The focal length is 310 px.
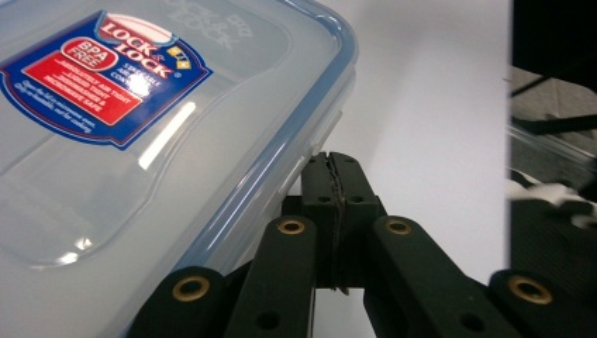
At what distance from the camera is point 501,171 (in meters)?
0.151

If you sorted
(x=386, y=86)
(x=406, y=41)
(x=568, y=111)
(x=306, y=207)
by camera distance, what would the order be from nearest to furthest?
(x=306, y=207)
(x=386, y=86)
(x=406, y=41)
(x=568, y=111)

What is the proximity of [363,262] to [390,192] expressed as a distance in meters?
0.059

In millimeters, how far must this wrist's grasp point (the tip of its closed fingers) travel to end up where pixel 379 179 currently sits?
34

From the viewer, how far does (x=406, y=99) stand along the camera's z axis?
165 millimetres

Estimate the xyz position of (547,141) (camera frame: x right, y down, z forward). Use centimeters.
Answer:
(83.5, -9.4, 101.9)

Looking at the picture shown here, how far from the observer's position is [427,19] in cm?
21.2

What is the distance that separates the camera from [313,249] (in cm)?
6.5

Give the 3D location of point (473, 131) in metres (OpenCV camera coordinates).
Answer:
(0.093, -0.020, 0.162)

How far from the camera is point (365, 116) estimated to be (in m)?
0.153

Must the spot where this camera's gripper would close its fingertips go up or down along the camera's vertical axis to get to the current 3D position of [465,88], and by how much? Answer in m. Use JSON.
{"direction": "up", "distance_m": 0.056}

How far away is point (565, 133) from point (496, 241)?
4.016 ft

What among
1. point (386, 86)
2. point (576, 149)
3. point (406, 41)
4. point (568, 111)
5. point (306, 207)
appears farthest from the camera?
point (568, 111)

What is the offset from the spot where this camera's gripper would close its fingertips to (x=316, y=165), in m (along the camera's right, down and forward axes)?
(-0.004, -0.009, -0.010)

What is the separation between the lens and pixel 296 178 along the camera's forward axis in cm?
10.9

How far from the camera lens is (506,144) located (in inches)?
6.33

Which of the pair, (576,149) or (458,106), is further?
(576,149)

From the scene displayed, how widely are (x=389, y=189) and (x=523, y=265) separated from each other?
0.105 meters

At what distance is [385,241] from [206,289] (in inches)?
1.51

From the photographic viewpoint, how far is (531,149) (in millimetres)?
993

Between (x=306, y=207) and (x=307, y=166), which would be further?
(x=307, y=166)

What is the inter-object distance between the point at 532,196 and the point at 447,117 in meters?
0.092

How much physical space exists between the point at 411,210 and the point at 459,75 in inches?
4.17

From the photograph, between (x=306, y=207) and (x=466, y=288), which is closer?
(x=466, y=288)

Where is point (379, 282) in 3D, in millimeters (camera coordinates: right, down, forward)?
(19, 26, 71)

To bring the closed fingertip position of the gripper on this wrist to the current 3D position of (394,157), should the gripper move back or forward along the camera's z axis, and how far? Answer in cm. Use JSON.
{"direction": "forward", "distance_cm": 3.0}

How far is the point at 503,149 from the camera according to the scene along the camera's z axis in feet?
0.520
